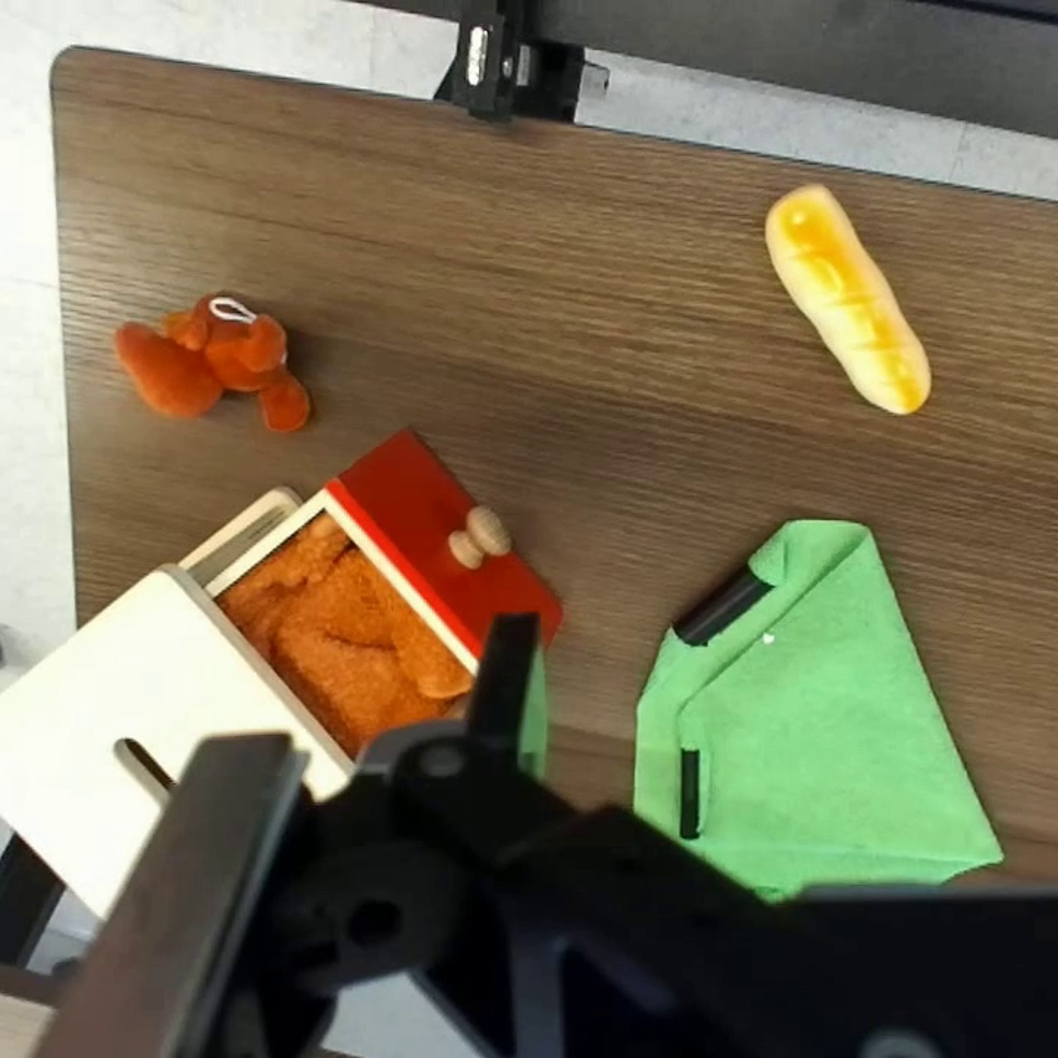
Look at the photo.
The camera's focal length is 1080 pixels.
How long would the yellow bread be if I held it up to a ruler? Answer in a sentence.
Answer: The longest visible dimension of the yellow bread is 9.7 centimeters.
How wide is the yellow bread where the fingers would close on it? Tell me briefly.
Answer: The breadth of the yellow bread is about 3.1 centimeters.
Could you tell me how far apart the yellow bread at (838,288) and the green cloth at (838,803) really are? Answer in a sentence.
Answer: The real-world distance between the yellow bread at (838,288) and the green cloth at (838,803) is approximately 24.6 centimeters.
